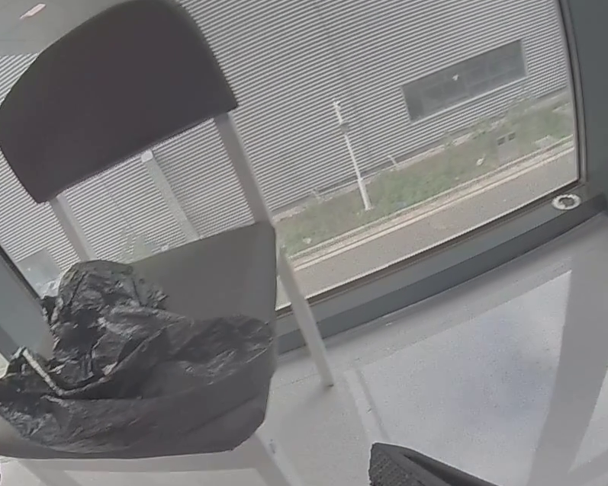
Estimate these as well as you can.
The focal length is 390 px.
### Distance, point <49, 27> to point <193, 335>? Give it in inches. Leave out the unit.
26.0

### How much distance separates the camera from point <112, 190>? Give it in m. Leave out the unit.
0.702

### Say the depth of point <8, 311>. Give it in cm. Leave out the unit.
69.0

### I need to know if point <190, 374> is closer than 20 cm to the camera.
no

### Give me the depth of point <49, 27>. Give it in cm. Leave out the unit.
57.9

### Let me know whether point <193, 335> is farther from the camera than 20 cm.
yes

